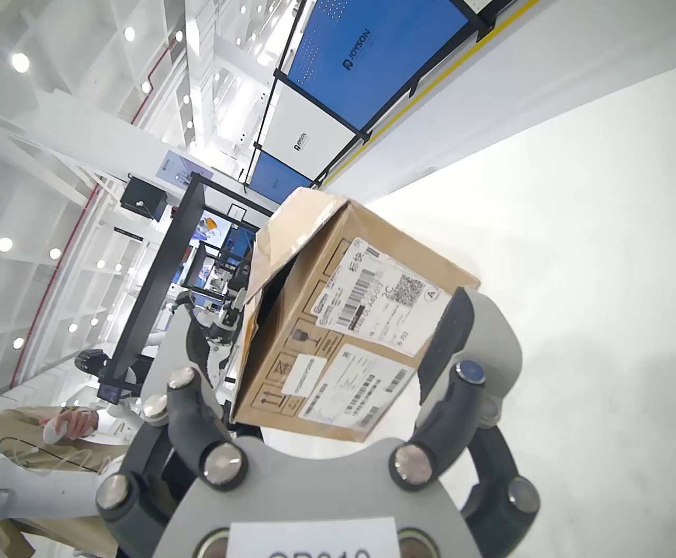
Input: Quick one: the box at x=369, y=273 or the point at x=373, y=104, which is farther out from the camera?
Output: The point at x=373, y=104.
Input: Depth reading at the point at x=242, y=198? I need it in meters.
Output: About 0.97 metres.
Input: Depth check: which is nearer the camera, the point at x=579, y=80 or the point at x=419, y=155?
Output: The point at x=579, y=80.
